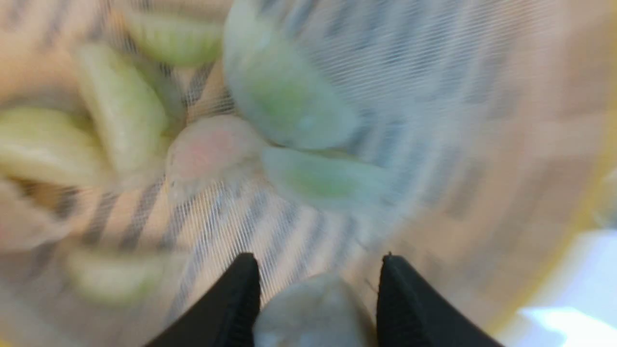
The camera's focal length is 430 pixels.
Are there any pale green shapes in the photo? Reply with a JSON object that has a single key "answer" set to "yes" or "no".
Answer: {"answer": "yes"}
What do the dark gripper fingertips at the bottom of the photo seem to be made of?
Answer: black rubber or plastic
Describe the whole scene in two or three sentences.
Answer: A blurry close-up looks down on a striped, brownish-grey surface with a curved yellowish edge on the right. Several pale green, wedge-like shapes and a pinkish patch appear on it. Two dark gripper fingertips reach in from the bottom, with something pale between them.
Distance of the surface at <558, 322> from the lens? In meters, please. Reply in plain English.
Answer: I'd estimate 0.220 metres.
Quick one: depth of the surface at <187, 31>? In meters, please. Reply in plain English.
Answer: The camera is 0.146 metres from the surface at <187, 31>.
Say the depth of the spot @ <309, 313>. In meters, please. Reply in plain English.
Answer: The spot @ <309, 313> sits about 0.090 metres away.
